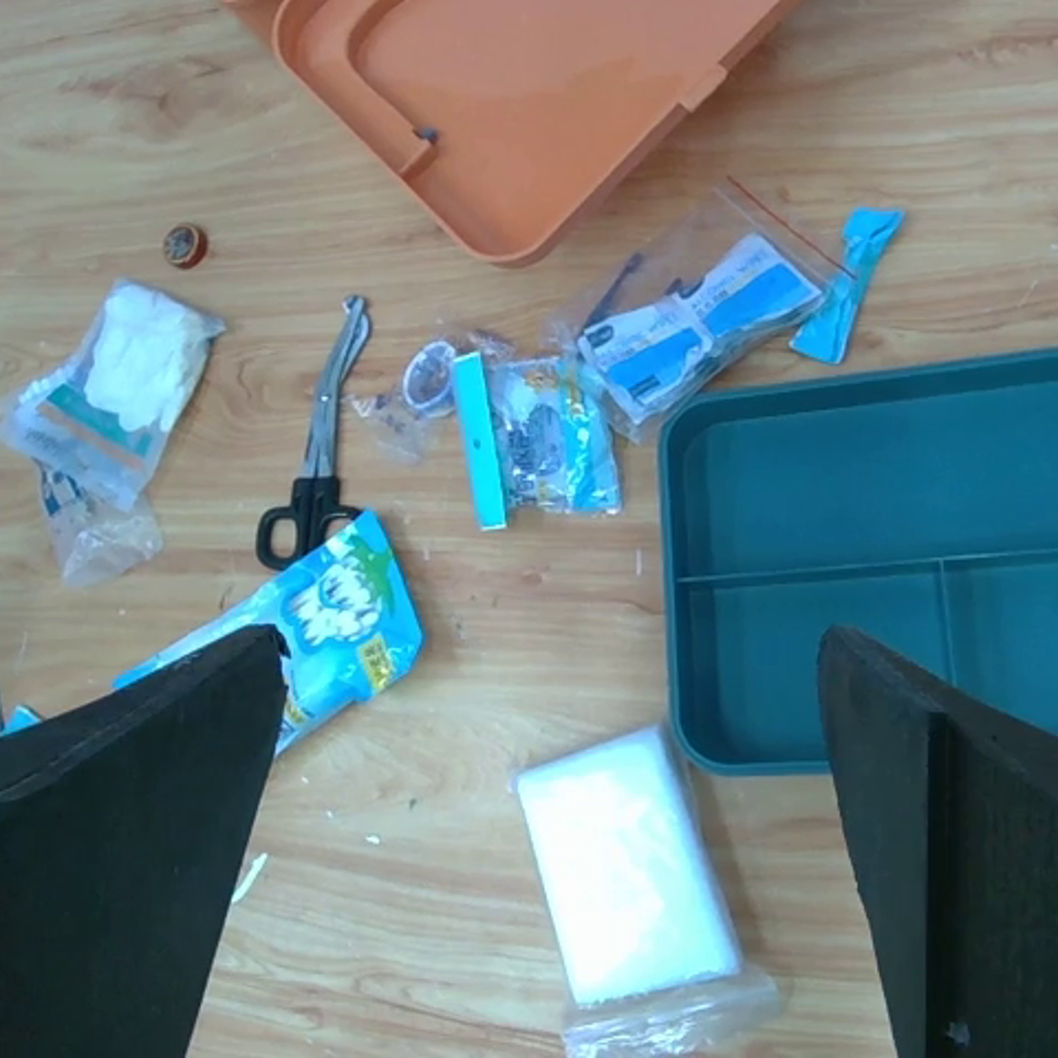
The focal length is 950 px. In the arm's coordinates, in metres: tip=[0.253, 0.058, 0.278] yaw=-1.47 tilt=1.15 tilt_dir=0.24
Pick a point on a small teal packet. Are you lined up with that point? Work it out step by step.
Small teal packet: pixel (823, 336)
Spot straight below the gripper: (762, 731)
Offset right in the picture: about 0.036 m
Offset up in the picture: about 0.166 m
Picture right, in the arm's axes = (cos(yaw), sin(yaw)) = (cos(-1.47), sin(-1.47)) = (0.101, -0.995)
Picture up, in the arm's axes = (-sin(yaw), cos(yaw)) = (0.995, 0.101)
Move = offset right * picture right + offset up * picture up = 0.036 * (0.101, -0.995) + 0.166 * (0.995, 0.101) = (0.169, -0.019) m
Goal = tip + move = (0.253, 0.058) + (0.169, -0.019) = (0.422, 0.039) m
Length of the move = sqrt(0.169^2 + (-0.019)^2) = 0.170 m
Lined up (within 0.02 m)? 0.170 >= 0.02, so no
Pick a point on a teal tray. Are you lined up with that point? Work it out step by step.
Teal tray: pixel (992, 508)
Spot straight below the gripper: (762, 731)
Offset right in the picture: about 0.097 m
Offset up in the picture: about 0.086 m
Picture right, in the arm's axes = (cos(yaw), sin(yaw)) = (cos(-1.47), sin(-1.47)) = (0.101, -0.995)
Picture up, in the arm's axes = (-sin(yaw), cos(yaw)) = (0.995, 0.101)
Move = offset right * picture right + offset up * picture up = 0.097 * (0.101, -0.995) + 0.086 * (0.995, 0.101) = (0.095, -0.088) m
Goal = tip + move = (0.253, 0.058) + (0.095, -0.088) = (0.348, -0.030) m
Length of the move = sqrt(0.095^2 + (-0.088)^2) = 0.129 m
Lined up (within 0.02 m)? 0.129 >= 0.02, so no
